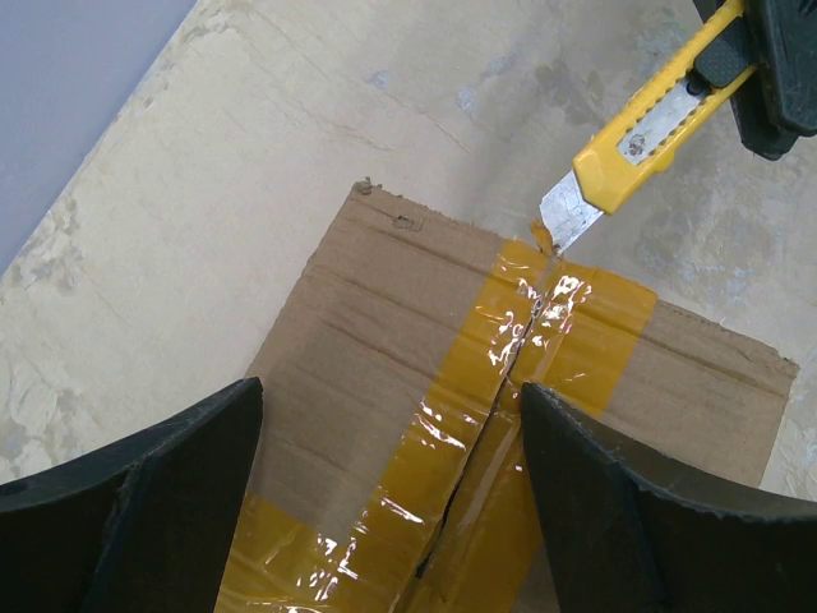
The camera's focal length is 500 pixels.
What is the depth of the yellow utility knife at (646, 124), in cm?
16.7
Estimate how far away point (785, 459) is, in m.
0.30
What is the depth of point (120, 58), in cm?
38.4
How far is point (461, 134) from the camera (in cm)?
37.0
